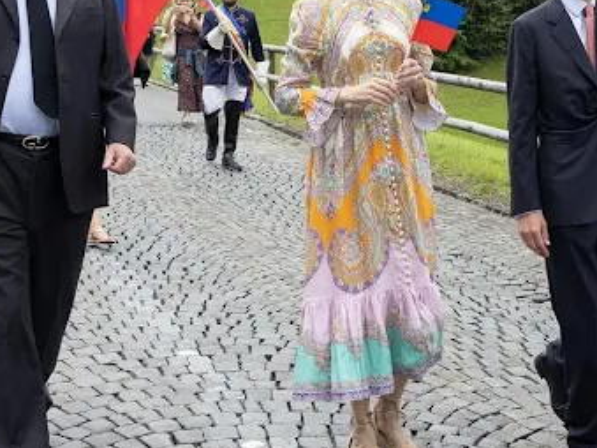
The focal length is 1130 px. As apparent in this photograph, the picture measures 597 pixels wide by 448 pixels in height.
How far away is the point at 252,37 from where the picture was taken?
13.6 metres

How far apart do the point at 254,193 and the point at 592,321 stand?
7299mm

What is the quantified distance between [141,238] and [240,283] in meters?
1.72

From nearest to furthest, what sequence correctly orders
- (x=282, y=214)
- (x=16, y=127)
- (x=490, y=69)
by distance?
(x=16, y=127)
(x=282, y=214)
(x=490, y=69)

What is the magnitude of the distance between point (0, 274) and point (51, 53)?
808 mm

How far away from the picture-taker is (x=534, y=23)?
4407 mm

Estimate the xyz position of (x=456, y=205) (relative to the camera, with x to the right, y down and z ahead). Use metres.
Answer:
(1.60, -0.19, 11.33)

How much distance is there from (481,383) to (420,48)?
2.03 meters

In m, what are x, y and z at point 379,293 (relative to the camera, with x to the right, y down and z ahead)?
(0.30, 0.26, 4.21)

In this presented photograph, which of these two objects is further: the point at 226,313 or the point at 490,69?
the point at 490,69

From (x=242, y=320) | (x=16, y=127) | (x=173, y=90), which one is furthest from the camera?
(x=173, y=90)

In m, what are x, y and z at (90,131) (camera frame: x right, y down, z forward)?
(-0.76, -0.34, 4.14)

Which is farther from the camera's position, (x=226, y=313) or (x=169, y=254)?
(x=169, y=254)

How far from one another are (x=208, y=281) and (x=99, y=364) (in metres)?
1.96

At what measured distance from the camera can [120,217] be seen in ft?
33.2

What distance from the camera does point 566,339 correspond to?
443 cm

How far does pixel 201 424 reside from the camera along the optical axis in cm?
502

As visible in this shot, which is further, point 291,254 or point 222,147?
point 222,147

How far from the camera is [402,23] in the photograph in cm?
427

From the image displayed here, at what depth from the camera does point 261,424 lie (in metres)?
5.02

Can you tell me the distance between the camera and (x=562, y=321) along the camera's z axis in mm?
4430

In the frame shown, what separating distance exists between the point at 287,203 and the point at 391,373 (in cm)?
670

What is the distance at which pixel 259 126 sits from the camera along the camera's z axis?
17.3 m
